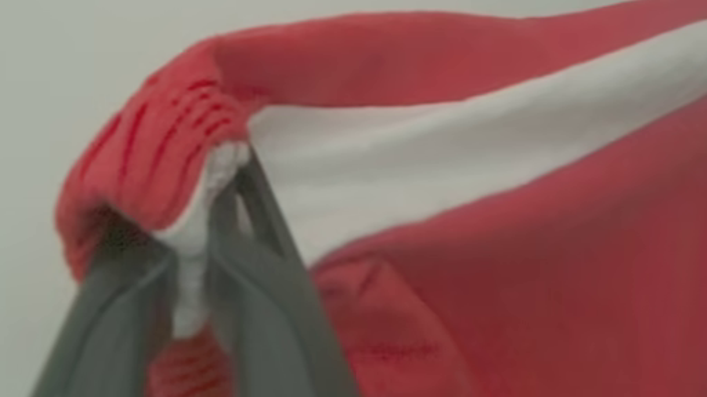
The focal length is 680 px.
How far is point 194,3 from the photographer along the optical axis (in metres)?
0.34

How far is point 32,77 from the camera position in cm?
29.3

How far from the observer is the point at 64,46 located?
301 millimetres

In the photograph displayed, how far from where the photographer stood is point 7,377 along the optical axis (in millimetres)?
305

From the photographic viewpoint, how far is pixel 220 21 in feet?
1.16

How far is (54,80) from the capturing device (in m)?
0.30

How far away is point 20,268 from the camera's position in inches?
11.86

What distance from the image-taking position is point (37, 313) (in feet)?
1.02
